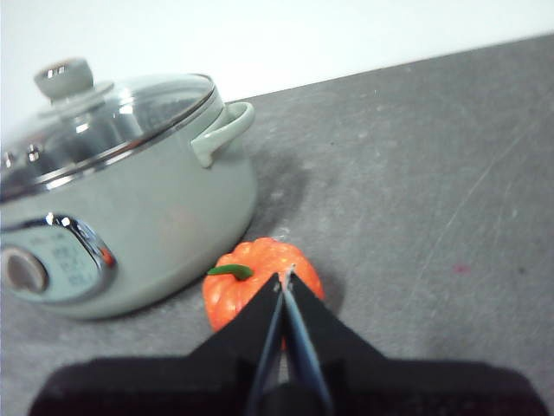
Prompt: Tell me if the pot near [130, 225] is further right than the fingers. Reply YES or NO.
Response: NO

Prompt: Need the left-right offset of the pumpkin near [250, 285] wrt the fingertips. A rough figure will do.
Response: Roughly 2cm left for the pumpkin near [250, 285].

Prompt: State the up/down offset of the pumpkin near [250, 285] from the gripper's pointing line in the gripper frame. A rough figure will do.
Response: Looks like 7cm down.

Prompt: Estimate how much forward motion is left before the fingertips draw even with the pot near [130, 225]. A rough figure will do.
Response: Close to 15cm.

